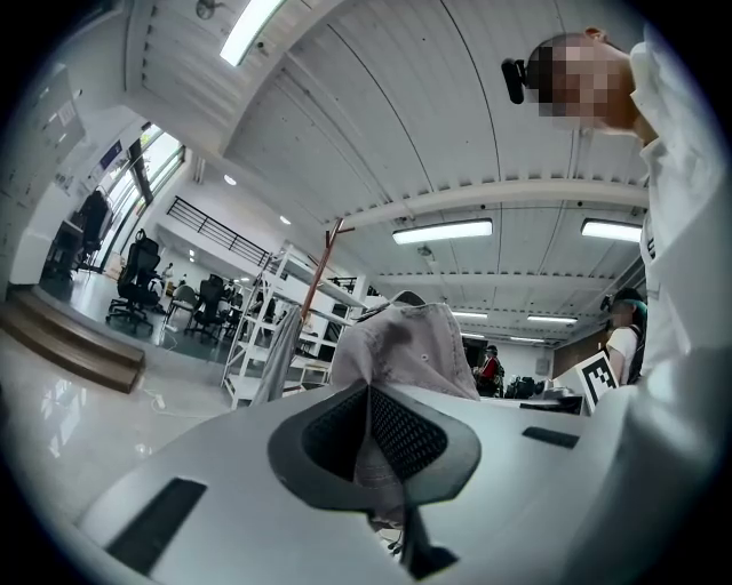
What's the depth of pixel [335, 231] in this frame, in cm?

87.7 cm

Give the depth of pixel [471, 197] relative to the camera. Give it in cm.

147.8 cm

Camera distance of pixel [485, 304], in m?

4.265 m

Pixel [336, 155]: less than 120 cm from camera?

no

